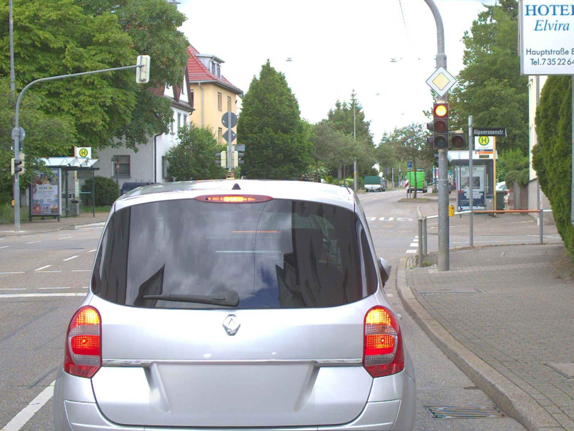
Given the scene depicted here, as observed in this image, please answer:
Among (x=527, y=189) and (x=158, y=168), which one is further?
(x=158, y=168)

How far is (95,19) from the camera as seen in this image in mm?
65034

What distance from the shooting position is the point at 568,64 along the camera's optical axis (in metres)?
16.5

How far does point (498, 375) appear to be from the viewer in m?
9.55

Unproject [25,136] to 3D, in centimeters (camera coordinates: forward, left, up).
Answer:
(4722, 1003, 300)

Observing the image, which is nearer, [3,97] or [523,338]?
[523,338]

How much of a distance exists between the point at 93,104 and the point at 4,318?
48.6 m

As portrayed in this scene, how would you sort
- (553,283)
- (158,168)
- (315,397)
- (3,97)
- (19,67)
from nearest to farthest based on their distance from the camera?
1. (315,397)
2. (553,283)
3. (3,97)
4. (19,67)
5. (158,168)

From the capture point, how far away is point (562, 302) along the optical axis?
15176mm

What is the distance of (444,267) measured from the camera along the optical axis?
2299 centimetres

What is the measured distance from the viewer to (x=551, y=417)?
26.0 feet

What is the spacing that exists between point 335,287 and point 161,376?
33.2 inches

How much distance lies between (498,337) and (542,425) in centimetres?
427

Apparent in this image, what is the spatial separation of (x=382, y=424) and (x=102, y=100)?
191 feet

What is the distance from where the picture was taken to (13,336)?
1290 centimetres

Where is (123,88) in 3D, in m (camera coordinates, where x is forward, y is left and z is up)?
(63.34, 8.42, 6.49)

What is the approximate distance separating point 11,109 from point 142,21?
19.0 m

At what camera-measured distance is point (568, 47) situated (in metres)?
16.5

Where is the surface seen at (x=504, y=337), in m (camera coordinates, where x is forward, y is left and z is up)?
(12.03, -2.13, -1.18)

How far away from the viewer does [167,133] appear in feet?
261

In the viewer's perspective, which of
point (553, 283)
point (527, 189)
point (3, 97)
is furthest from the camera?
point (527, 189)

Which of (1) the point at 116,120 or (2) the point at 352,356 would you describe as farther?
(1) the point at 116,120

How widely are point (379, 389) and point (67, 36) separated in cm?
6104
